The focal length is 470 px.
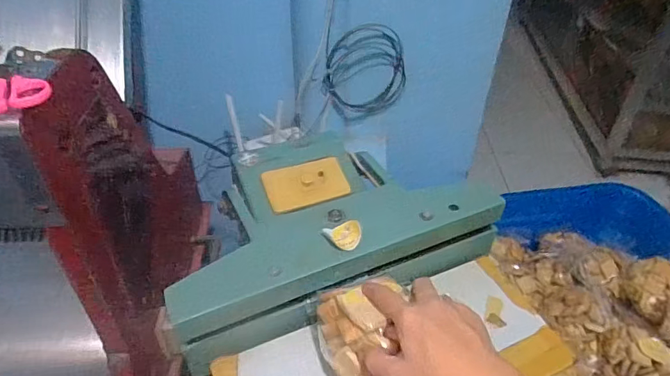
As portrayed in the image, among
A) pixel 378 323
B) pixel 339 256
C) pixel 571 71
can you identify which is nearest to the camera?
pixel 378 323

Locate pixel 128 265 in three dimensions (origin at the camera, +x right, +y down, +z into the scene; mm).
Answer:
(-290, 108, 656)

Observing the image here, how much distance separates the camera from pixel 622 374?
859 mm

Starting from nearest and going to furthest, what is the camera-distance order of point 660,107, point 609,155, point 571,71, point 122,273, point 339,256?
point 339,256 → point 122,273 → point 660,107 → point 609,155 → point 571,71

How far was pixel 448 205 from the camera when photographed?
632 mm

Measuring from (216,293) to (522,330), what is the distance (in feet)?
1.224

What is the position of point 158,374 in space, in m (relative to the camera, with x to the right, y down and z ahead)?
(-0.278, 0.294, 0.734)

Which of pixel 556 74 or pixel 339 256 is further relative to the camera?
pixel 556 74

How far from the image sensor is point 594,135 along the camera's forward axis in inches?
83.51

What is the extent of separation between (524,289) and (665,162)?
1208 millimetres

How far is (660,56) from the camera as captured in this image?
5.606 feet

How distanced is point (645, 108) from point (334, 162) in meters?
1.664

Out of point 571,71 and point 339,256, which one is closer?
point 339,256

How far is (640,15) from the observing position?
1849 mm

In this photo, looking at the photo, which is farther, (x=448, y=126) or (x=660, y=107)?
(x=660, y=107)

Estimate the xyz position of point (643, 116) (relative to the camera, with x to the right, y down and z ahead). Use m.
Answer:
(1.208, -0.282, 1.828)

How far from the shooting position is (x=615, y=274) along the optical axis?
1037 millimetres

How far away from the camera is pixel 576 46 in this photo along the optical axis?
7.779 ft

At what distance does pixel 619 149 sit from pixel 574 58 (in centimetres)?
67.1

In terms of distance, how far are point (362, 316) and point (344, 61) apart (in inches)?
28.07

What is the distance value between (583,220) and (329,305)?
104.8 cm

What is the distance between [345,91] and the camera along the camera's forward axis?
106.0 cm

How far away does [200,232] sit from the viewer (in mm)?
1033
